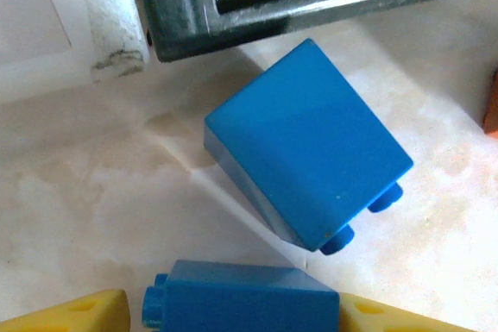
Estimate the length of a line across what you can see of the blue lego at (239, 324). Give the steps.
Real span ~ 4.3 cm
Opposite edges: (143, 324), (338, 324)
Span in the image = 338 - 143 = 195 px
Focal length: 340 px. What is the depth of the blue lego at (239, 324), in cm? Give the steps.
Depth = focal length * real span / span in the image = 340 * 4.3 / 195 = 7.5 cm
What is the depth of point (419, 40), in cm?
11.3
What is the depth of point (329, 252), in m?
0.080
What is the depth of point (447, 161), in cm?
11.0
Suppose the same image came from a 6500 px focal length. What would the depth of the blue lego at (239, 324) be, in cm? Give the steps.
Depth = focal length * real span / span in the image = 6500 * 4.3 / 195 = 143.3 cm
